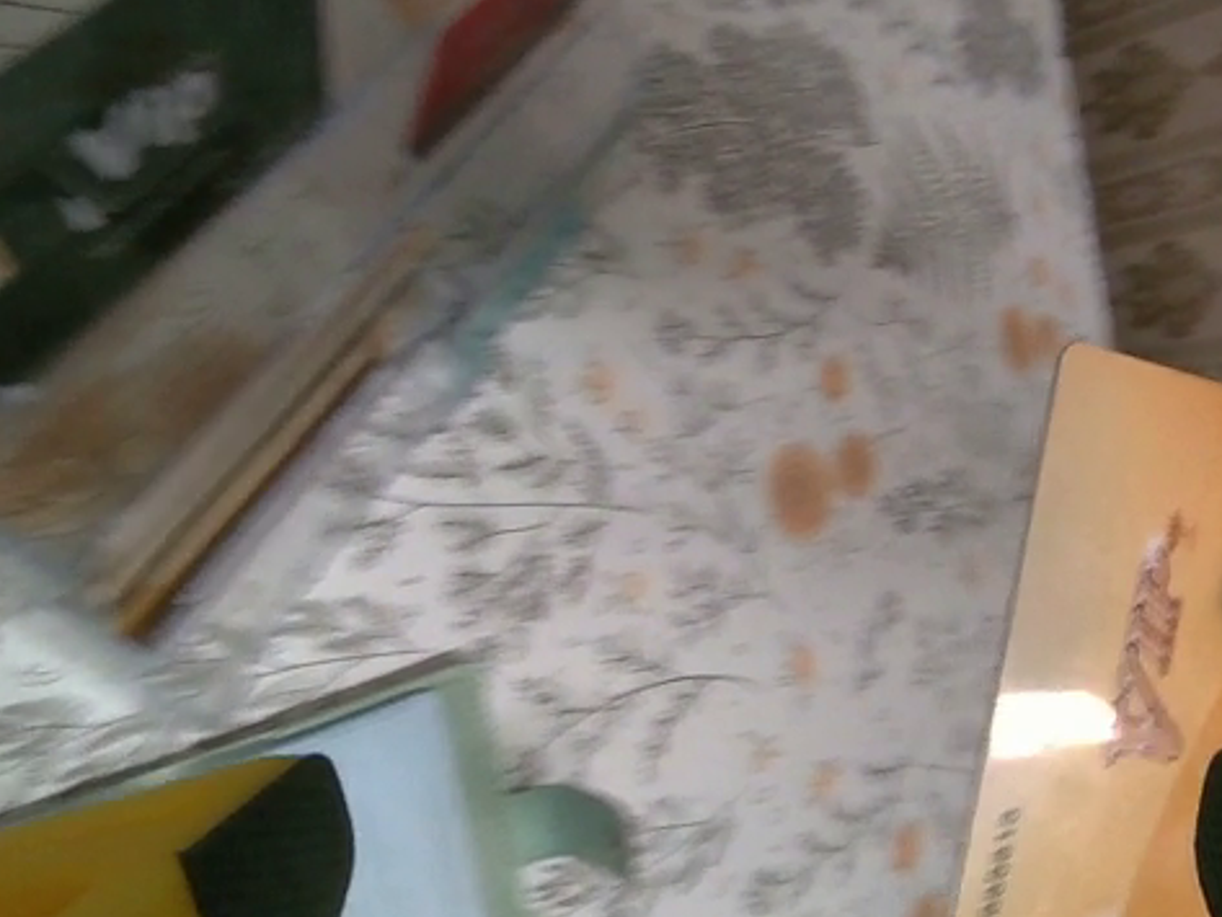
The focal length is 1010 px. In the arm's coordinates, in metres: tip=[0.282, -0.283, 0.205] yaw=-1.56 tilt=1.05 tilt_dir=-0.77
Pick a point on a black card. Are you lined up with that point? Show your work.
Black card: at (127, 171)
Spot straight below the gripper: (91, 721)
Error right in the image ≈ -0.032 m, ignoring height (the point only appears right of the landing spot because of the viewpoint)
Error up in the image ≈ 0.083 m
Image right, in the arm's axes = (cos(yaw), sin(yaw)) = (cos(-1.56), sin(-1.56)) = (0.011, -1.000)
Image up, in the arm's axes = (-sin(yaw), cos(yaw)) = (1.000, 0.011)
Move = error right × image right + error up × image up = -0.032 × (0.011, -1.000) + 0.083 × (1.000, 0.011) = (0.083, 0.033) m
New position = tip + move = (0.282, -0.283) + (0.083, 0.033) = (0.365, -0.250) m
Length of the move = √(0.083² + 0.033²) = 0.089 m
Lined up (within 0.02 m)? 0.089 ≥ 0.02, so no
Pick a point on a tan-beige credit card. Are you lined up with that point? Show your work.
Tan-beige credit card: at (1130, 701)
Spot straight below the gripper: (91, 721)
Error right in the image ≈ 0.054 m
Error up in the image ≈ 0.006 m
Image right, in the arm's axes = (cos(yaw), sin(yaw)) = (cos(-1.56), sin(-1.56)) = (0.011, -1.000)
Image up, in the arm's axes = (-sin(yaw), cos(yaw)) = (1.000, 0.011)
Move = error right × image right + error up × image up = 0.054 × (0.011, -1.000) + 0.006 × (1.000, 0.011) = (0.007, -0.054) m
New position = tip + move = (0.282, -0.283) + (0.007, -0.054) = (0.289, -0.337) m
Length of the move = √(0.007² + (-0.054)²) = 0.054 m
Lined up (within 0.02 m)? 0.054 ≥ 0.02, so no
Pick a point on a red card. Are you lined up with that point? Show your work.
Red card: at (525, 3)
Spot straight below the gripper: (91, 721)
Error right in the image ≈ 0.048 m
Error up in the image ≈ 0.160 m
Image right, in the arm's axes = (cos(yaw), sin(yaw)) = (cos(-1.56), sin(-1.56)) = (0.011, -1.000)
Image up, in the arm's axes = (-sin(yaw), cos(yaw)) = (1.000, 0.011)
Move = error right × image right + error up × image up = 0.048 × (0.011, -1.000) + 0.160 × (1.000, 0.011) = (0.161, -0.046) m
New position = tip + move = (0.282, -0.283) + (0.161, -0.046) = (0.443, -0.329) m
Length of the move = √(0.161² + (-0.046)²) = 0.167 m
Lined up (within 0.02 m)? 0.167 ≥ 0.02, so no
